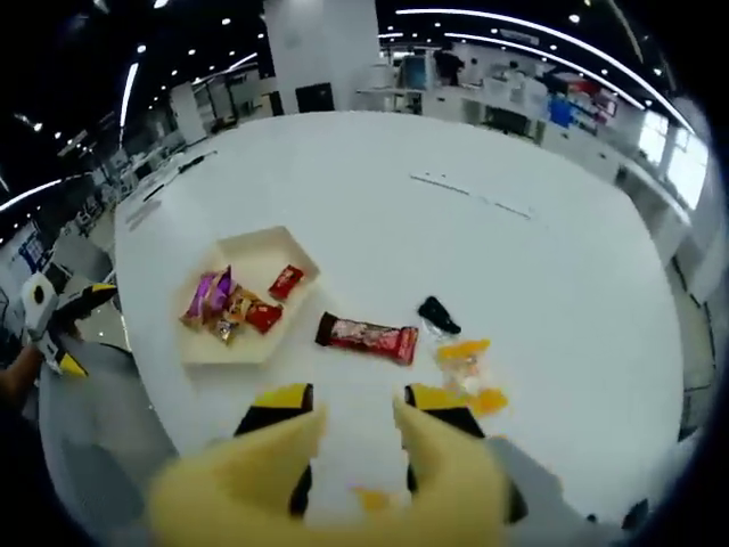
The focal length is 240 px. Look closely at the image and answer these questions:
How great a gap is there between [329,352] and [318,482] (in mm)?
129

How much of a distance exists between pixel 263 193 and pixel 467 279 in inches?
16.99

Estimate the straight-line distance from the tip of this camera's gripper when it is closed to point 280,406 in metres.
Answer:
0.063

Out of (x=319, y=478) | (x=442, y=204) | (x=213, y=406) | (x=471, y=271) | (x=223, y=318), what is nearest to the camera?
(x=319, y=478)

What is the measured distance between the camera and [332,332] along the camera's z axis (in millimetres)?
228

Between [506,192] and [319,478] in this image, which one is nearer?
[319,478]

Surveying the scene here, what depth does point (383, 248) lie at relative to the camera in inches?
12.33

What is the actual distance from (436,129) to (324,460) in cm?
90.5

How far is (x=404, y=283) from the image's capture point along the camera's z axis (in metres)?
0.273

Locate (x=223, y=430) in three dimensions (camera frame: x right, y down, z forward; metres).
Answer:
(-0.136, 0.151, 0.177)

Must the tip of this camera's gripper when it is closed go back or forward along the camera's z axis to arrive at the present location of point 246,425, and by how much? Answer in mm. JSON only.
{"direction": "back", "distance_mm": 64}

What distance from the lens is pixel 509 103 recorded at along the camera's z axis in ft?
4.351

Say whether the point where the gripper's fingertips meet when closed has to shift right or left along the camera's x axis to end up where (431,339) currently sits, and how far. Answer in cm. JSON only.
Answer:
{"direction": "right", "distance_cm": 6.0}

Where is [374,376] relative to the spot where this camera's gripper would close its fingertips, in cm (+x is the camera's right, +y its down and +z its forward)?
(0.2, 3.4, 8.1)

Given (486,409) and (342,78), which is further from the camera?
(342,78)

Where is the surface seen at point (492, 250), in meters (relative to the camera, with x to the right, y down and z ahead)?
(0.185, -0.042, 0.295)

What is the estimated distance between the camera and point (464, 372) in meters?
0.186

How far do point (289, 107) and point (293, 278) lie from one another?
10.911ft

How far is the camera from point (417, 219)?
0.349m

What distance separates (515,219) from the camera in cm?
33.5

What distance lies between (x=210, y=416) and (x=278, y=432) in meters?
0.204

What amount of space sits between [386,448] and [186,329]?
10.69 inches

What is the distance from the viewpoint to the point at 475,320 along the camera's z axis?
0.761ft

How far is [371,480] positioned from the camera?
0.146 meters

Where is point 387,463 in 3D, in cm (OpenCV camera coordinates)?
(2.4, 15.2, 15.5)

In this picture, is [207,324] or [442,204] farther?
[442,204]

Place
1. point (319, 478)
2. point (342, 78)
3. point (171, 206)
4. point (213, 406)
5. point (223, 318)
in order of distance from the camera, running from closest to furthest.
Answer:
point (319, 478)
point (213, 406)
point (223, 318)
point (171, 206)
point (342, 78)
